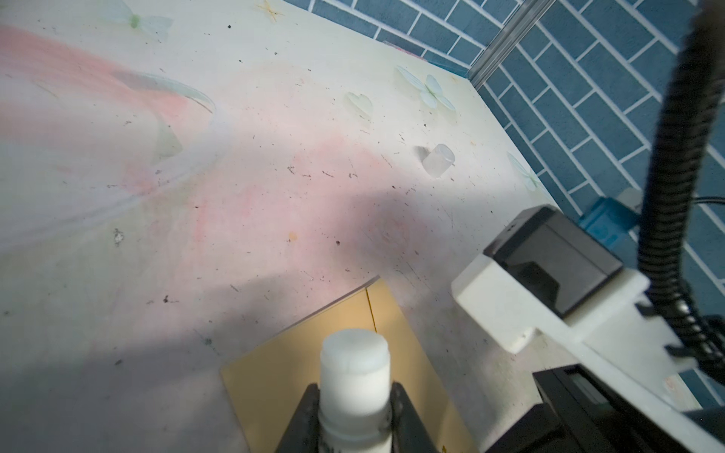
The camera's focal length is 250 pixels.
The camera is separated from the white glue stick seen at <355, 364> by seven centimetres.
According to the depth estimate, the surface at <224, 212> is fifteen centimetres from the camera.
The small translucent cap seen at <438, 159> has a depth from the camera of twenty-eight centimetres.
